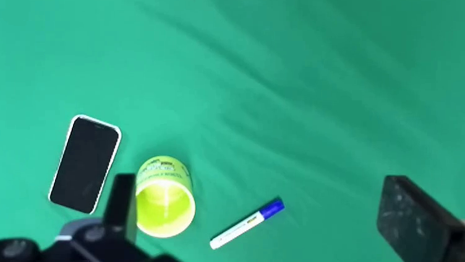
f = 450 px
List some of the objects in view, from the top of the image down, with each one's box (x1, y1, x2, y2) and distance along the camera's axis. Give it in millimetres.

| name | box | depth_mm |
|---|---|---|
| white smartphone | [48, 115, 121, 214] | 681 |
| yellow-green cup | [136, 156, 195, 238] | 657 |
| blue and white marker | [210, 198, 284, 250] | 710 |

